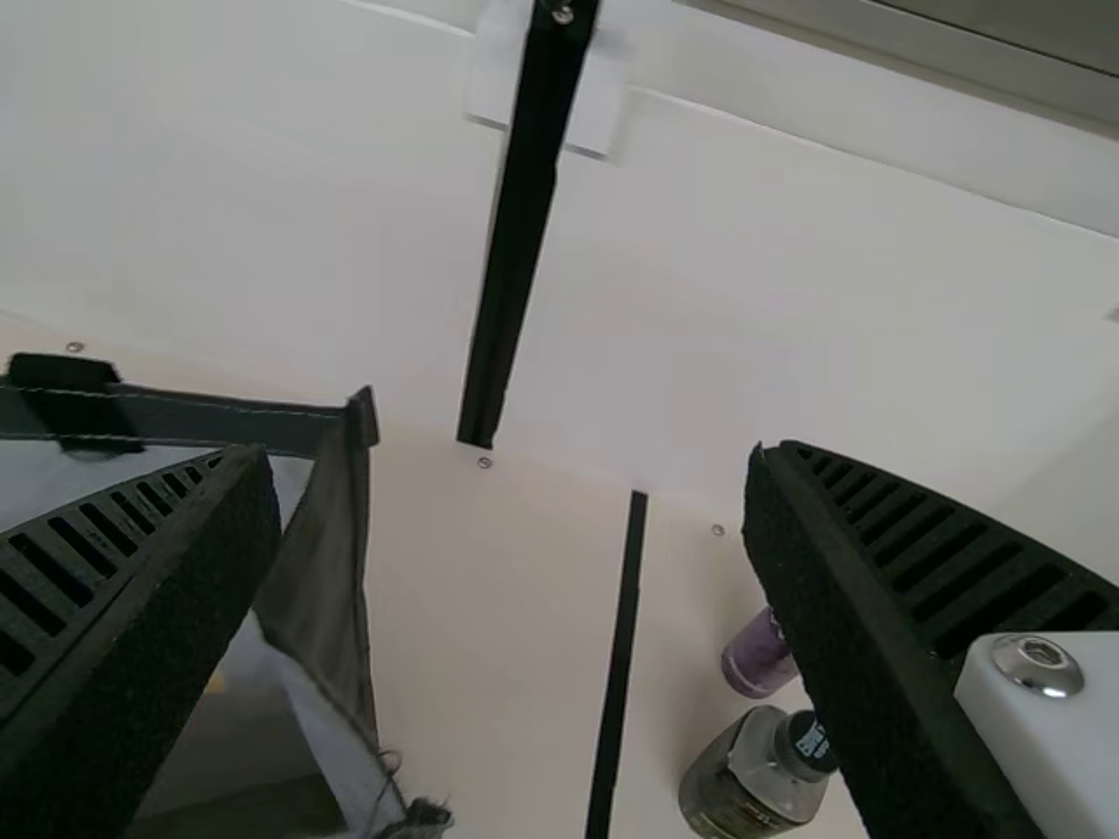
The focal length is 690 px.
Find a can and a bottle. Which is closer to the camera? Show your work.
Can: at (761, 654), depth ≈ 57.0 cm
Bottle: at (754, 783), depth ≈ 44.7 cm
Depths: 44.7 < 57.0
Closer: bottle
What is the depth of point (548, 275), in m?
0.56
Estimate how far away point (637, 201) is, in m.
0.50
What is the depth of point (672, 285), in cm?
54.4
